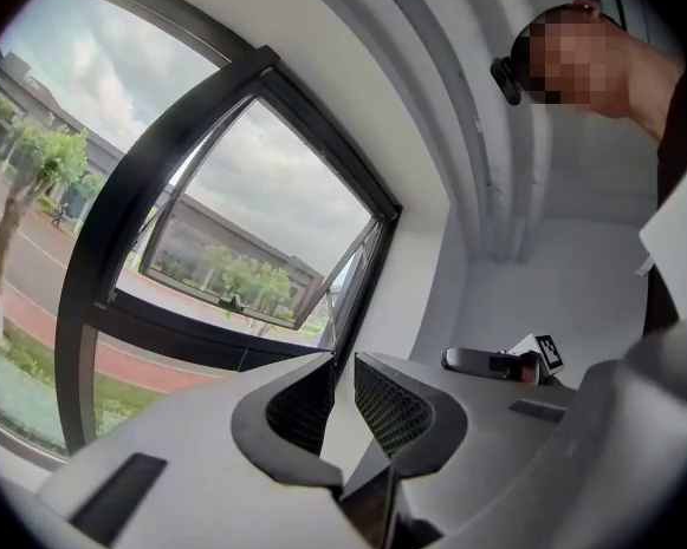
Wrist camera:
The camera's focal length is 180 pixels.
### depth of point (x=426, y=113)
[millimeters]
552mm

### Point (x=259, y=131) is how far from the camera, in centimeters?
50.4cm

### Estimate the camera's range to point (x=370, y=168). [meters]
0.729m

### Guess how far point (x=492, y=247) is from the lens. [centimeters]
115.0cm

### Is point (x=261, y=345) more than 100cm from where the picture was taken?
No

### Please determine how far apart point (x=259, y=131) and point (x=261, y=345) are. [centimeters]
74.9cm

